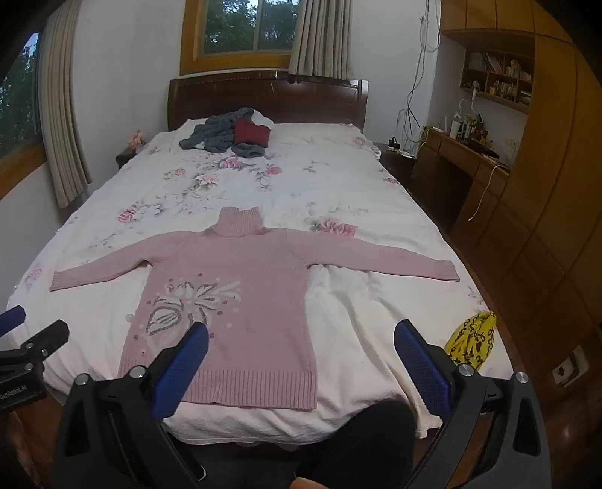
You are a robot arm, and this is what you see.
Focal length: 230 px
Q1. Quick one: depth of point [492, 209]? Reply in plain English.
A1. The estimated depth of point [492, 209] from the camera is 123.5 cm.

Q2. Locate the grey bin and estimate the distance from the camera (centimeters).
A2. I can't see the grey bin here.

